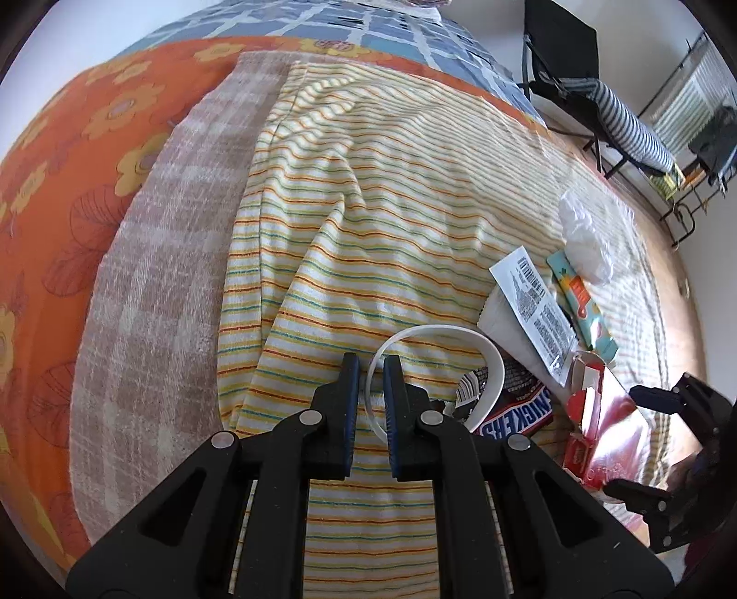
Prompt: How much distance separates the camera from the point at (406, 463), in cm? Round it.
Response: It's 7 cm away.

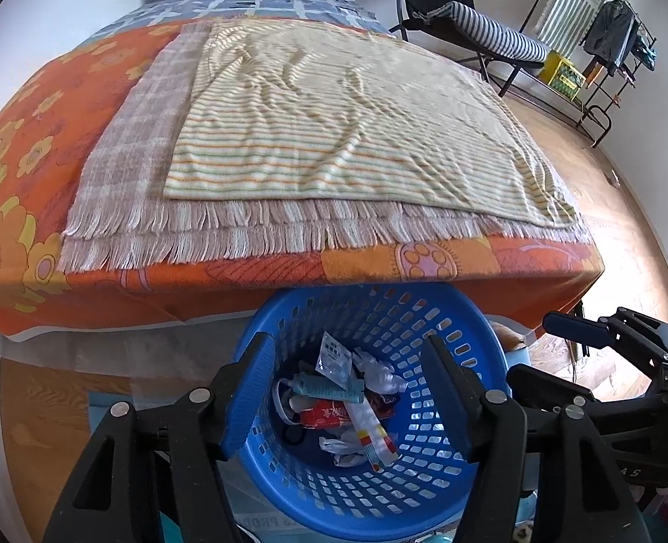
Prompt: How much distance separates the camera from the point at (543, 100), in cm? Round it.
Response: It's 169 cm away.

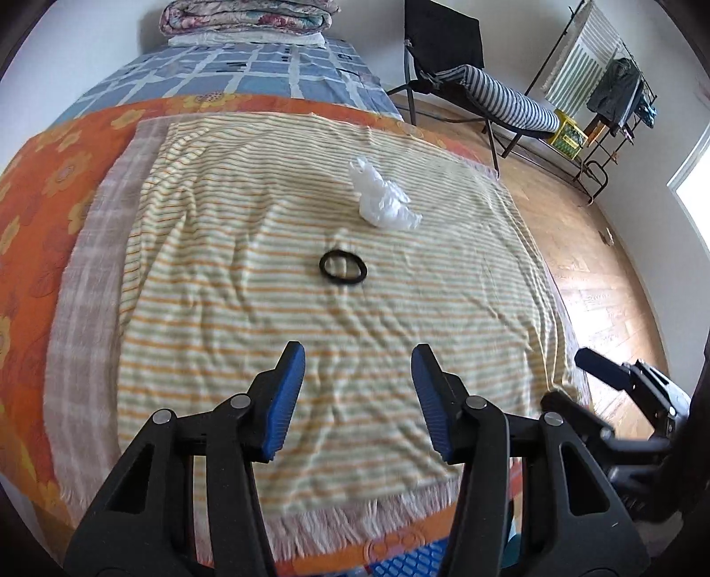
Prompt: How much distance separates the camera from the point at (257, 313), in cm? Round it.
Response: It's 20 cm away.

